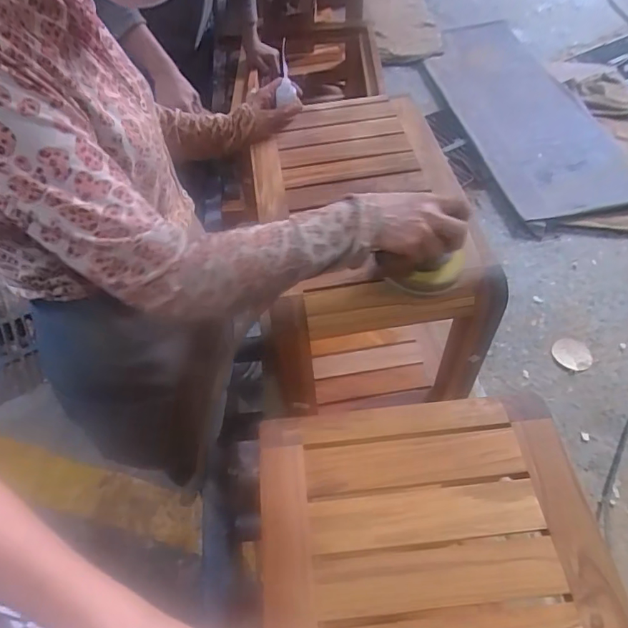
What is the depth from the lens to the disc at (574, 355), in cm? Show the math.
Edge pixels: (551, 355), (592, 355)
Real span parallel to the image plane ≈ 12.7 cm
Apparent span = 592 − 551 = 41 px
Focal length ≈ 480 px
Distance = focal length × real span ÷ apparent span = 480 × 12.7 ÷ 41 = 148.7 cm
